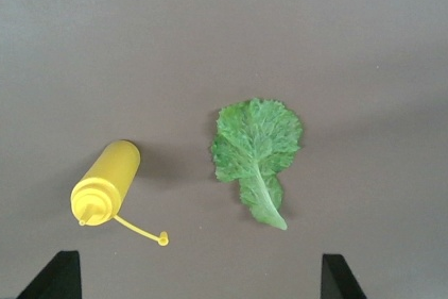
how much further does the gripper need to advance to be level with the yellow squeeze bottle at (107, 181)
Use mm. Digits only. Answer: 230
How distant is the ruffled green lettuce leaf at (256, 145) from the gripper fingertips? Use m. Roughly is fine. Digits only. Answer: 0.36
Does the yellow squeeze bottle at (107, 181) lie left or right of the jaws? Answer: left
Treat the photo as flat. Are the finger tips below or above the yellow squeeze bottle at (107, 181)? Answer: below
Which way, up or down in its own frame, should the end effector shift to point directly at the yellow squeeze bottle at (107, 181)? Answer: down
